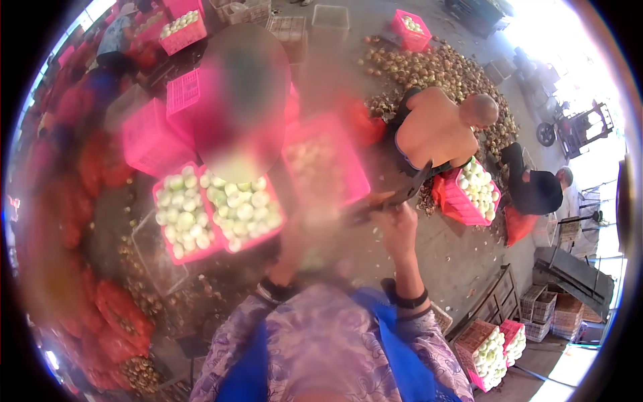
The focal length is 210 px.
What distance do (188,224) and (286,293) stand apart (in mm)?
793

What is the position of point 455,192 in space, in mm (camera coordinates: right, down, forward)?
(1014, -95, 1283)

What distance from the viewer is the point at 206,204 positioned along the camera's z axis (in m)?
1.008

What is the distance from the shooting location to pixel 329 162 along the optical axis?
1231 mm

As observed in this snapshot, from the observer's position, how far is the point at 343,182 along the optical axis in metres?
1.211

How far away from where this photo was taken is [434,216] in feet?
4.563

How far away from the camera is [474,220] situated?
1240 millimetres

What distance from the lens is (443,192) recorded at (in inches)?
52.31

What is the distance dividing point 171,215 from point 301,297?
94.6 cm

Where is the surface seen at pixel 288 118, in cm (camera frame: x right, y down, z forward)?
(-19.4, -57.0, 126.0)

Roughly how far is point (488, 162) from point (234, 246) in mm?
2175

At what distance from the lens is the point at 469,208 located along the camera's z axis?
1.244 meters

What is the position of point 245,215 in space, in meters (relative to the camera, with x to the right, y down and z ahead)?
(-0.357, 0.052, 0.969)

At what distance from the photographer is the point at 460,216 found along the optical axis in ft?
4.344

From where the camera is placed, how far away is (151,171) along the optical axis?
1.101 metres
